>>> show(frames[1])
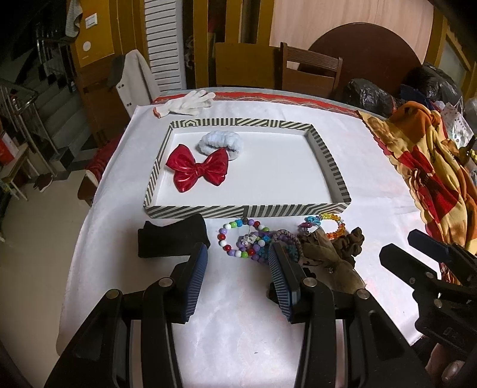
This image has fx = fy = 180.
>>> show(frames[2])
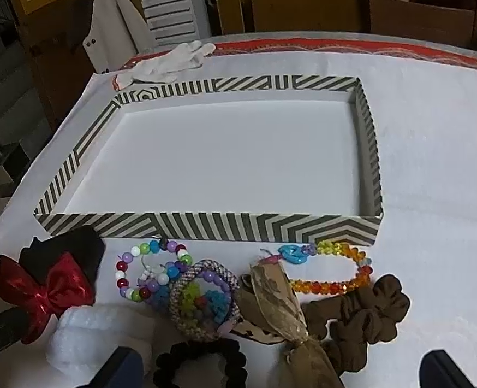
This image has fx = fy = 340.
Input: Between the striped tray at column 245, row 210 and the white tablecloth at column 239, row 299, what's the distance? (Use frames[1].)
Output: 4.8in
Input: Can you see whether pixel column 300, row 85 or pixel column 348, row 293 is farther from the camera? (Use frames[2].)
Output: pixel column 300, row 85
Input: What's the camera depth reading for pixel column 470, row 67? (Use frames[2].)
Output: 18.5in
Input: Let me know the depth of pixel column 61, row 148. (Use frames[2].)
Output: 17.9in
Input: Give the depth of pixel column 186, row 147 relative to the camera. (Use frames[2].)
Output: 14.8in
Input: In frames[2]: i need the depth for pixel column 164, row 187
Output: 13.2in
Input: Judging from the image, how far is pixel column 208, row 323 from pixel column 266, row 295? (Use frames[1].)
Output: 3.3in
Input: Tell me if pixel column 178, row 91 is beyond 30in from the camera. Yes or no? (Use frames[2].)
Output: no
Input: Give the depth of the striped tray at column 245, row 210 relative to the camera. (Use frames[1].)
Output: 10.1in
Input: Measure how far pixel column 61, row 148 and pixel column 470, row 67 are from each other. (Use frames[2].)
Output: 27.3in
